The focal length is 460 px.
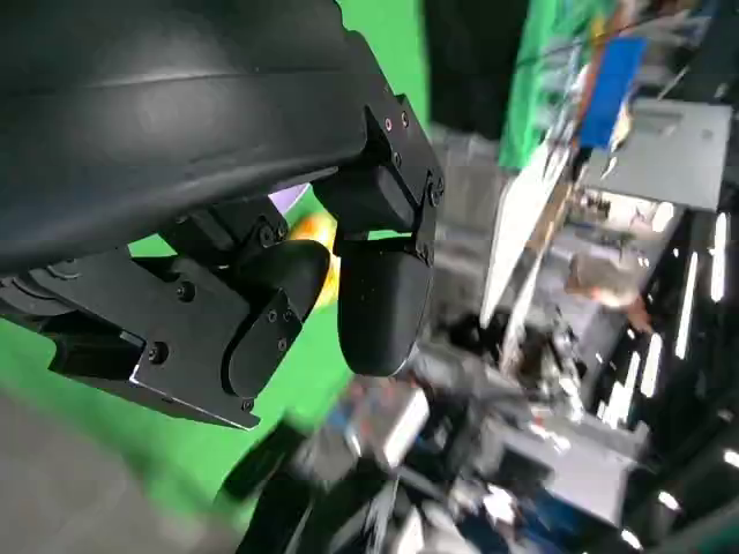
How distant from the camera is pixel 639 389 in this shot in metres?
3.523

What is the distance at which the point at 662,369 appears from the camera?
346.5cm

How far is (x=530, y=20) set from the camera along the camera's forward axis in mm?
829

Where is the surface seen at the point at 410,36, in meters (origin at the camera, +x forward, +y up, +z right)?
(0.596, 0.321, 0.046)

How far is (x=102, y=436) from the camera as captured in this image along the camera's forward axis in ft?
1.147

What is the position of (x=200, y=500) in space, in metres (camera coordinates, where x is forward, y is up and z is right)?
(0.486, -0.240, -0.189)

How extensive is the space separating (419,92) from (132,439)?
1.873 ft

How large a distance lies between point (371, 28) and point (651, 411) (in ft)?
12.814

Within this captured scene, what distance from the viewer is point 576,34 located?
1.003 m

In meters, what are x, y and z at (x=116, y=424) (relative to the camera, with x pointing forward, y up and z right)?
(0.357, -0.116, -0.206)

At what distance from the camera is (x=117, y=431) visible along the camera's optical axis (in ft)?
1.181

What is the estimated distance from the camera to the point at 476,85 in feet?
3.242

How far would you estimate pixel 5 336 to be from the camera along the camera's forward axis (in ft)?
0.875

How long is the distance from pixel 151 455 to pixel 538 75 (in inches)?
36.22

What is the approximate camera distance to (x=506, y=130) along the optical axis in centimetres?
99.5
